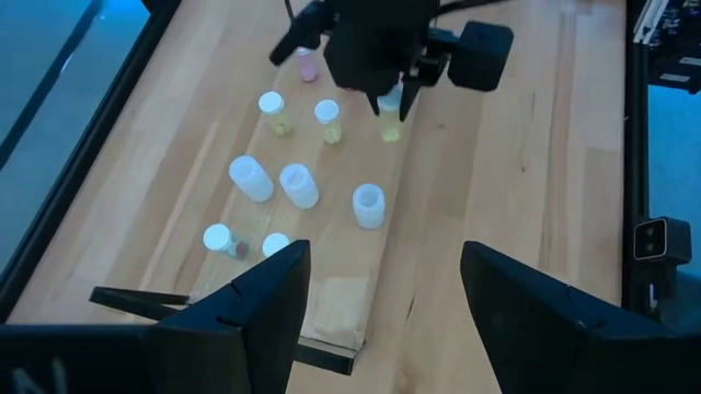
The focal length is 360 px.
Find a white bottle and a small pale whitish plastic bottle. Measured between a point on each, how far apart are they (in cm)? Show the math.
White bottle: at (249, 176), depth ≈ 37.1 cm
Small pale whitish plastic bottle: at (271, 102), depth ≈ 39.7 cm
Difference across the image ≈ 8.7 cm
Depth difference = 39.7 − 37.1 = 2.6 cm
Total distance = √(difference across the image² + depth difference²) = √(8.7² + 2.6²) = 9.1 cm
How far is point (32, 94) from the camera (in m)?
1.603
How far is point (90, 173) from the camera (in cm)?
50.1
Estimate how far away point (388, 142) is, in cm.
44.1
